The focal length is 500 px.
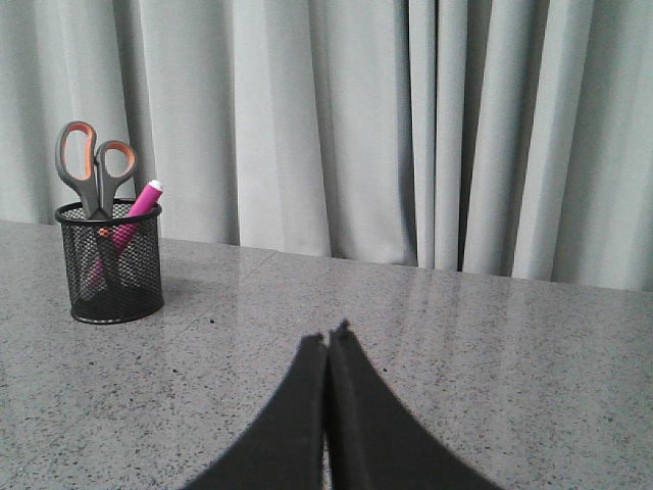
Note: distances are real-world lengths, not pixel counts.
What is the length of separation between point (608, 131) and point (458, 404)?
39.1cm

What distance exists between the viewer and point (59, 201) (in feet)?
2.568

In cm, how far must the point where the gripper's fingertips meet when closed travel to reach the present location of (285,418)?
4.0

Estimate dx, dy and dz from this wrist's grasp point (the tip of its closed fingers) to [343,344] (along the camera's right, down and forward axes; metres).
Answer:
(0.002, -0.009, -0.013)

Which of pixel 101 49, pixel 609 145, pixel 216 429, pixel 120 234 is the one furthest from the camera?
pixel 101 49

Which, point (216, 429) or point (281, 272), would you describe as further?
point (281, 272)

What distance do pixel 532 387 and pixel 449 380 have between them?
6.1 centimetres

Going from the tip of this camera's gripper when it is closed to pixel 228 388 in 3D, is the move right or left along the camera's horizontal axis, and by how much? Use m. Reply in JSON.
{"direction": "left", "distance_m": 0.074}

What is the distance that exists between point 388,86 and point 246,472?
59.9 cm

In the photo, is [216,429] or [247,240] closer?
[216,429]

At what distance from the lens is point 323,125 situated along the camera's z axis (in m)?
0.650

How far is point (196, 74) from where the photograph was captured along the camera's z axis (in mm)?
653

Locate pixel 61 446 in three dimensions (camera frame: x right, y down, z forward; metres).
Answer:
(-0.158, 0.125, 0.297)

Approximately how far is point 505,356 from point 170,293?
13.10 inches

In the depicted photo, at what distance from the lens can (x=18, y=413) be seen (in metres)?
0.324

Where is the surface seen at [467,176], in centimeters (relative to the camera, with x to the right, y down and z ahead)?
(17.2, -7.3, 62.5)

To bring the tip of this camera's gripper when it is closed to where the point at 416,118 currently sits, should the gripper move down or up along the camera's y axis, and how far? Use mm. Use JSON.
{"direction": "up", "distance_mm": 171}

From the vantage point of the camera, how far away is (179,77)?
65.1 centimetres

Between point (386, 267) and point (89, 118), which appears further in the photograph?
point (89, 118)

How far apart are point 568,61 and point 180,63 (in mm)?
464

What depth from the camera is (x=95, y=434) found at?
0.308 meters

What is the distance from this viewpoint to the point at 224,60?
0.661 metres

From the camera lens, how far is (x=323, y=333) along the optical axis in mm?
450

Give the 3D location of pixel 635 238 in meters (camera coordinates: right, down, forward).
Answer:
(0.347, 0.004, 0.574)

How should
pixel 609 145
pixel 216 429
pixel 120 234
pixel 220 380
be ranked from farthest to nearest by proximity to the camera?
pixel 609 145, pixel 120 234, pixel 220 380, pixel 216 429

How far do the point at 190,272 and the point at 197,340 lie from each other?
173mm

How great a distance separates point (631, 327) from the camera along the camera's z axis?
48.3cm
